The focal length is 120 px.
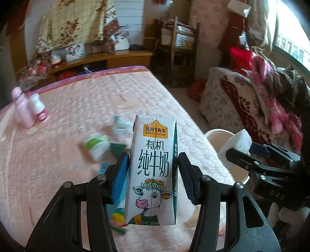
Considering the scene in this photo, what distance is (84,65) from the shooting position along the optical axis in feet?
3.674

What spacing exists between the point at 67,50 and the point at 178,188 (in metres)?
1.700

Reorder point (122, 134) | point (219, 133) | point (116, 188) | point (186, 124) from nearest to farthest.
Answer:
point (116, 188)
point (122, 134)
point (186, 124)
point (219, 133)

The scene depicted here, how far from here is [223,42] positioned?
41.64 inches

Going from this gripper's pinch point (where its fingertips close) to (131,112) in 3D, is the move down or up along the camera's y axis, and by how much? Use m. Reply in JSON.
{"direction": "up", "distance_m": 0.079}

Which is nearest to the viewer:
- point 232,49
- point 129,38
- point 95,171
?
point 95,171

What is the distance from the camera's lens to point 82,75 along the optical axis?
583 mm

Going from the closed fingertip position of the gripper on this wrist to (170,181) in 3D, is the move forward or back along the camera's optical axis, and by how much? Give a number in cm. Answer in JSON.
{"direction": "back", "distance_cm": 3.1}

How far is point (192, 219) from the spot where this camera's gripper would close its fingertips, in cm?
16.7

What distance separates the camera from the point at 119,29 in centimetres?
113.4

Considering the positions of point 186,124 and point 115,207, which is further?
point 186,124

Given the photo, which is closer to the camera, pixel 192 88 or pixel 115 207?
pixel 115 207

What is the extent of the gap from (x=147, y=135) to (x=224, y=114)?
33.56 inches

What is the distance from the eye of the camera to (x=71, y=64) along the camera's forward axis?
98.1cm

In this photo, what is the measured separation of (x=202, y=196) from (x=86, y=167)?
0.250 metres

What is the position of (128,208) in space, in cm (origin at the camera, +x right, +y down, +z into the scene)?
(-2.2, 7.0, 8.3)

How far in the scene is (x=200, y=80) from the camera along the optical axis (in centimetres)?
128.8

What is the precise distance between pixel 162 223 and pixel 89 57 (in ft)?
5.114

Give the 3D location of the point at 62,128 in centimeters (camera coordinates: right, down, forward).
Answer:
(-28.2, 0.6, 29.4)

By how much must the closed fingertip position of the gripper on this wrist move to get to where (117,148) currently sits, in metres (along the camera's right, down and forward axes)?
(-0.075, 0.009, 0.106)

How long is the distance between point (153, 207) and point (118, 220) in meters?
0.112

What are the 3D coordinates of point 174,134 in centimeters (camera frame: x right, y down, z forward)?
(2.2, 0.8, 12.5)

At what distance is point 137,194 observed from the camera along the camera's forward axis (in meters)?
0.090

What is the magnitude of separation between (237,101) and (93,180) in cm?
83.2

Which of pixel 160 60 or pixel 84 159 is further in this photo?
pixel 160 60

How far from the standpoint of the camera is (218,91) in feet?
2.565

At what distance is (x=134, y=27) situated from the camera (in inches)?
46.39
